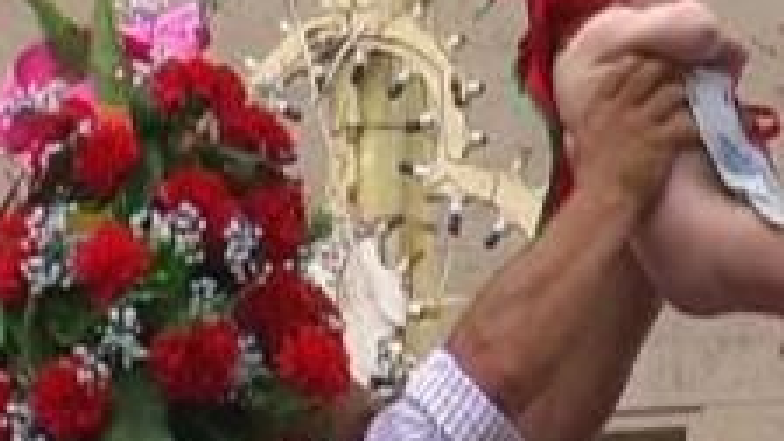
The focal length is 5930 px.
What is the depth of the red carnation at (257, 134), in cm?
554.7
